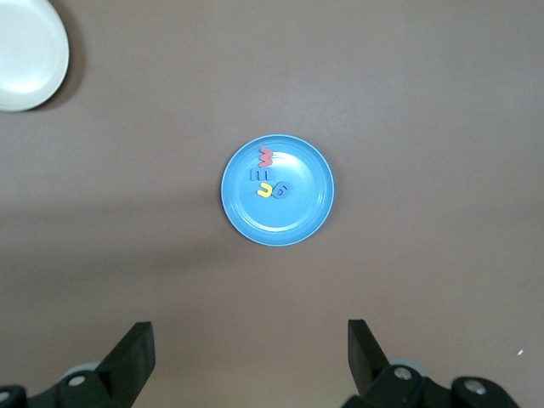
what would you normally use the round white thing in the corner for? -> it looks like a plate, so it's normally for serving food.
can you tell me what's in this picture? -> a plain greyish-brown surface with a round blue dish holding a few small colourful characters, part of a white plate in the top left corner, and black gripper parts along the bottom edge.
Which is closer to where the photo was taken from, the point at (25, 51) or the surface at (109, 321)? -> point at (25, 51)
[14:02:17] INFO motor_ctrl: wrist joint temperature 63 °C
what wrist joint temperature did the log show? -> 63 °c
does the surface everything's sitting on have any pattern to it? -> no, it looks plain and smooth, with just some soft shadows across it.
